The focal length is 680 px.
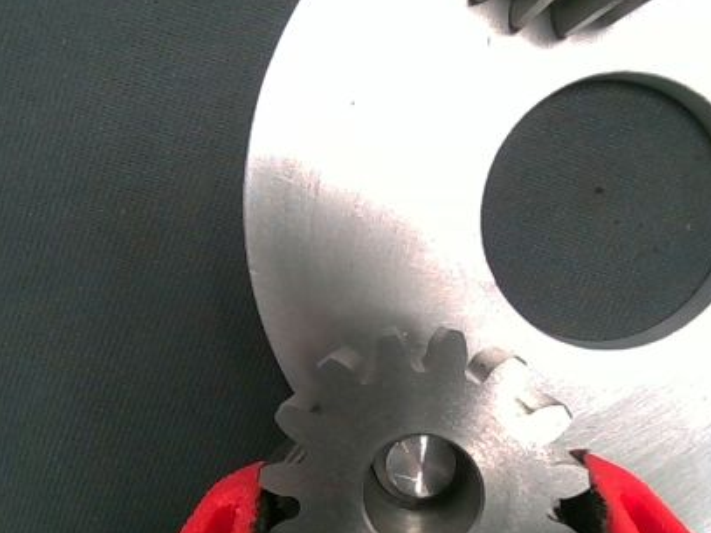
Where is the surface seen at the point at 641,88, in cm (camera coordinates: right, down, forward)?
(5.5, -3.4, 13.2)

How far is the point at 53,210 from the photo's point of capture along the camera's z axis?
0.14 m

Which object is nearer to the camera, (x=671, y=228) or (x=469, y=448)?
(x=469, y=448)

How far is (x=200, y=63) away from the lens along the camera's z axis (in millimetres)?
133

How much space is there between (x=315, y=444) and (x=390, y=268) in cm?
5.2

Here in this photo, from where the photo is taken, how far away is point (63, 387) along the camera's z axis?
0.458ft

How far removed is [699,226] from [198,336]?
0.10 metres

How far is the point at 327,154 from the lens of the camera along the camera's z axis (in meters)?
0.12

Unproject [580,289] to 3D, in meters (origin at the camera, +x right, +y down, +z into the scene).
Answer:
(0.045, 0.005, 0.135)

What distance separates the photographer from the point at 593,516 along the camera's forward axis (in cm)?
8.0

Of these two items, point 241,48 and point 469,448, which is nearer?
point 469,448

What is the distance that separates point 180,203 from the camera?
0.14m

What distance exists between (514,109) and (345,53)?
0.03 meters

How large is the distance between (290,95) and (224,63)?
1.8cm

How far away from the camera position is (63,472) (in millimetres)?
141

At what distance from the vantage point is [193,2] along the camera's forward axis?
13.2 cm

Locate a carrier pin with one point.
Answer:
[411, 470]
